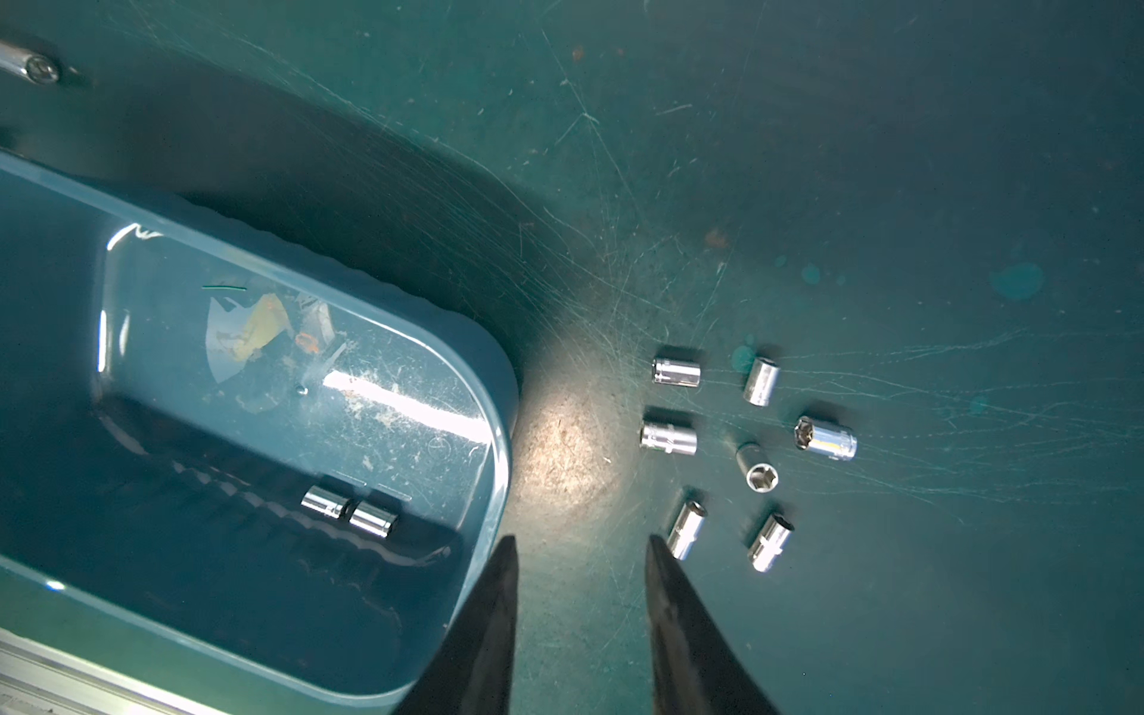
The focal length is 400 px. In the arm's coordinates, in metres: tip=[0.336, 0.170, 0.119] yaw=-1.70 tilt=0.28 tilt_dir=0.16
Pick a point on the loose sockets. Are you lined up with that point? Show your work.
Loose sockets: at (668, 437)
Going straight down, the gripper lands at: (598, 409)
Offset right in the image ≈ 0.033 m
Offset up in the image ≈ -0.009 m
Image right, in the arm's axes = (cos(yaw), sin(yaw)) = (cos(-1.70), sin(-1.70)) = (-0.129, -0.992)
Image up, in the arm's axes = (-sin(yaw), cos(yaw)) = (0.992, -0.129)
Move = offset right × image right + offset up × image up = 0.033 × (-0.129, -0.992) + (-0.009) × (0.992, -0.129) = (-0.013, -0.032) m
Goal = tip + move = (0.336, 0.170) + (-0.013, -0.032) = (0.323, 0.138) m
Distance to move = √((-0.013)² + (-0.032)²) = 0.035 m
Lined up (within 0.02 m)? 0.035 ≥ 0.02, so no
